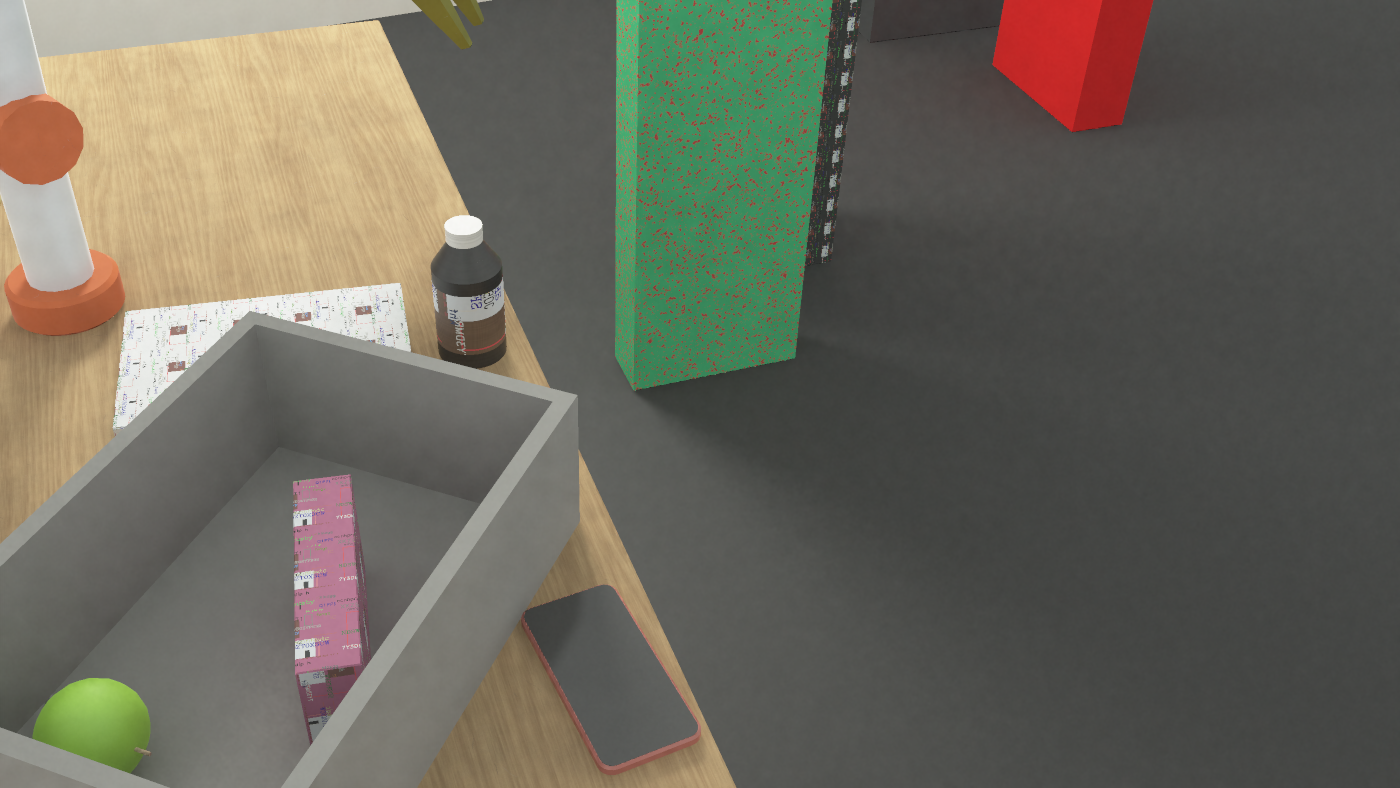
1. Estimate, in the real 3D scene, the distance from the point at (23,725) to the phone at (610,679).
0.365 meters
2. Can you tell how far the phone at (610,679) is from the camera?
0.910 meters
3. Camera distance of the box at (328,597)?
0.844 meters
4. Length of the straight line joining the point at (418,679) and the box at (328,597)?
0.082 meters
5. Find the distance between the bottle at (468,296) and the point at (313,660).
0.399 meters
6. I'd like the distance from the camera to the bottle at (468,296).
1.127 meters
